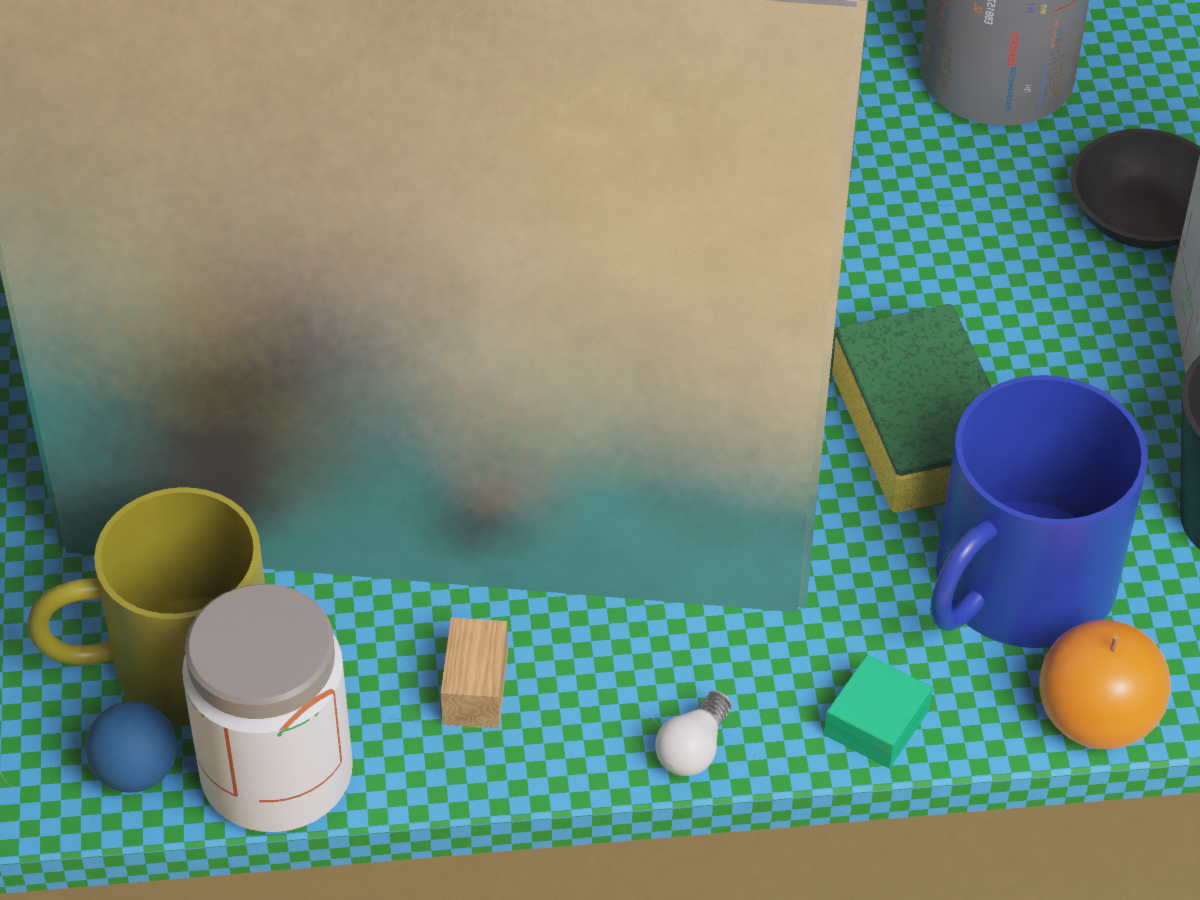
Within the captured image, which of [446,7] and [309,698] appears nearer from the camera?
[446,7]

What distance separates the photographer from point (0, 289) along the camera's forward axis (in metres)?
1.66

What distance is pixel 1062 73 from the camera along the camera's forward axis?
67.67 inches

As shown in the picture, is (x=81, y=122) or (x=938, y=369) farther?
(x=938, y=369)

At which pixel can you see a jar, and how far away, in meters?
(267, 707), 1.364 meters

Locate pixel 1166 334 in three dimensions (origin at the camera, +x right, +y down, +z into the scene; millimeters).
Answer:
(303, -62, 1644)

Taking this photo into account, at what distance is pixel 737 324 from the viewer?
136.5cm

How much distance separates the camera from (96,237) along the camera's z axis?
53.56 inches

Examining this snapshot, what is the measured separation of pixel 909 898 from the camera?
214.7 centimetres

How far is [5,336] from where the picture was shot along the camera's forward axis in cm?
163.7

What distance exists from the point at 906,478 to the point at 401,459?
261 millimetres

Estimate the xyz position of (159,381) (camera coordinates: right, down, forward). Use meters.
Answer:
(-0.205, -0.032, 1.435)

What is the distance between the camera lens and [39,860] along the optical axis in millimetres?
1437

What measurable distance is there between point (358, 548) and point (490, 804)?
0.15 m

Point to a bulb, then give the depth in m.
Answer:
(692,736), 1.447 m

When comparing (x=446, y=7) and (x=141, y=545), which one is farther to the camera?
(x=141, y=545)

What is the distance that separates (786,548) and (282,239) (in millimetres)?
302

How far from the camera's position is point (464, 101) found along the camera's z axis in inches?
50.11

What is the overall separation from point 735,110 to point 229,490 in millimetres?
367
